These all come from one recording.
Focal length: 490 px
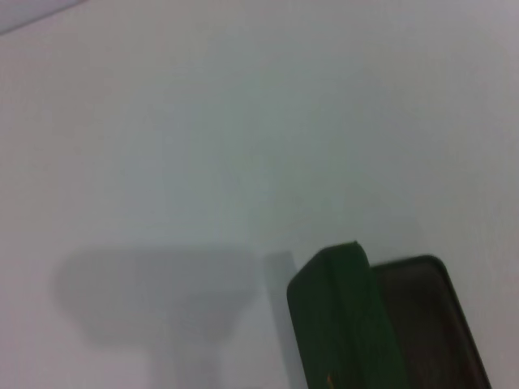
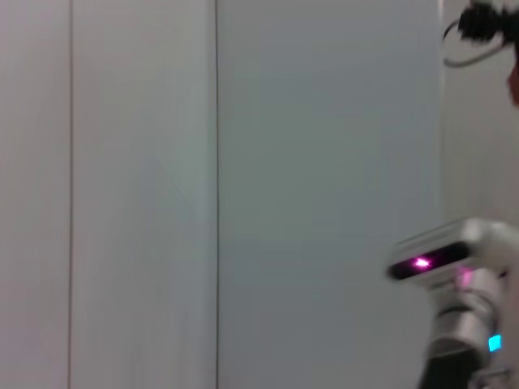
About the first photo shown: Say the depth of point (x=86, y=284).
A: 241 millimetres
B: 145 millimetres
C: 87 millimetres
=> A
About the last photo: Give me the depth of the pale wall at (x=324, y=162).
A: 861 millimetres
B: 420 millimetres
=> A
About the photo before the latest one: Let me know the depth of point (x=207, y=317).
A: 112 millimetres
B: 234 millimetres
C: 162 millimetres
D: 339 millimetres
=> B
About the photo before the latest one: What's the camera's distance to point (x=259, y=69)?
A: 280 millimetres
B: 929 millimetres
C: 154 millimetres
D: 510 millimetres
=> A
